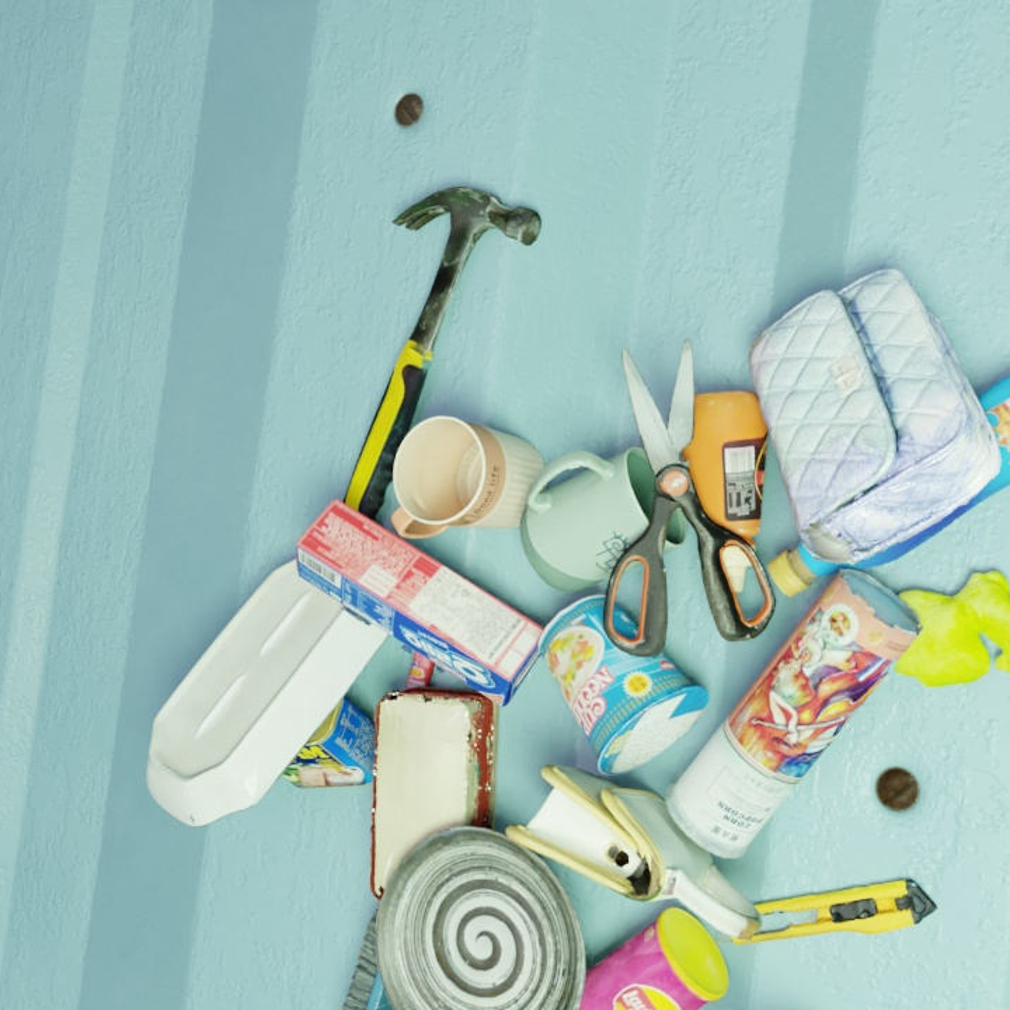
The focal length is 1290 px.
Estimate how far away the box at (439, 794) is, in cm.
102.3
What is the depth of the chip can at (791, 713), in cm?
89.6
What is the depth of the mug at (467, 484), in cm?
102.4
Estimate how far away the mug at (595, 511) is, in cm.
97.1
